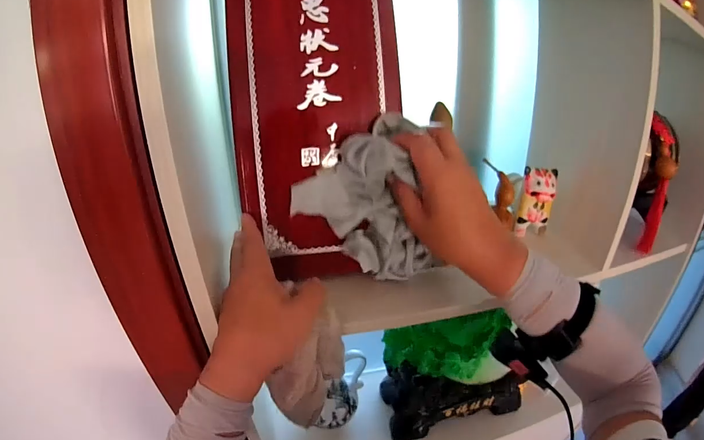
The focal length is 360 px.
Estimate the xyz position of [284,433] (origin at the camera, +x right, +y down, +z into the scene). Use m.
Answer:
(-0.118, 0.395, 0.564)

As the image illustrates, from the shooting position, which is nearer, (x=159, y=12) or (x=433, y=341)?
(x=159, y=12)

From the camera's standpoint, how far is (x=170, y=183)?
220 mm

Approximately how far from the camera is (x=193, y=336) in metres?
0.278

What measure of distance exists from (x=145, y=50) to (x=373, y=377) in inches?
27.52

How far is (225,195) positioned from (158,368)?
0.201 metres

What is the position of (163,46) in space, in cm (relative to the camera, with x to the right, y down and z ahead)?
(-18.8, -18.3, 29.6)

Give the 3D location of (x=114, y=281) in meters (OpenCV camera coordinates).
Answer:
(-0.188, 0.047, 0.233)

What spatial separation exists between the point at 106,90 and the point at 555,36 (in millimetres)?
556

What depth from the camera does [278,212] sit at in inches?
13.80

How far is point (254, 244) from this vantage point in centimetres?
31.2

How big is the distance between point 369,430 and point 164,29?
27.71 inches

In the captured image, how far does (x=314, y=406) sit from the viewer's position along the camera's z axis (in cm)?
31.1

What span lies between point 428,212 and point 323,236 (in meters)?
0.117

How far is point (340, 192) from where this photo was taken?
343 millimetres

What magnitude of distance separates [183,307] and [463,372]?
444mm

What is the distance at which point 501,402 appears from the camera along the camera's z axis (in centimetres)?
60.7

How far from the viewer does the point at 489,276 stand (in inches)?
11.25

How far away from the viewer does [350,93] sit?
334mm
